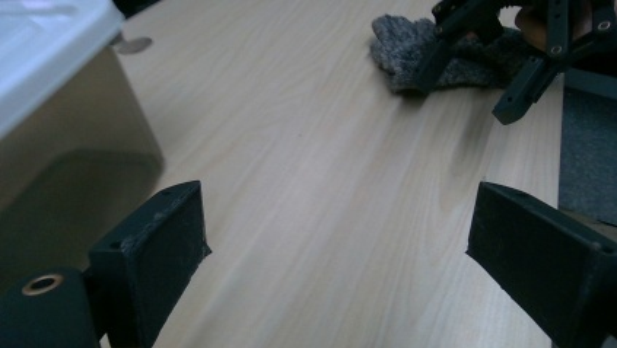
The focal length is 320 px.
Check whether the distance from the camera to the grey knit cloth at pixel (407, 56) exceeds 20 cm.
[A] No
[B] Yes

[B] Yes

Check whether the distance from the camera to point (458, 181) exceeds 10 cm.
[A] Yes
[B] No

[A] Yes

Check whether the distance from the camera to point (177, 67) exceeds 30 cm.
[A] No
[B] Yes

[B] Yes

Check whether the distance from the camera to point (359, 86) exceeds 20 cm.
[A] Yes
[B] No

[A] Yes

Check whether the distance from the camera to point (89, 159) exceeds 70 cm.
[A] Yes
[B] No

[B] No

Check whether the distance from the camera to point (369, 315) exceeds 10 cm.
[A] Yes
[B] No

[A] Yes

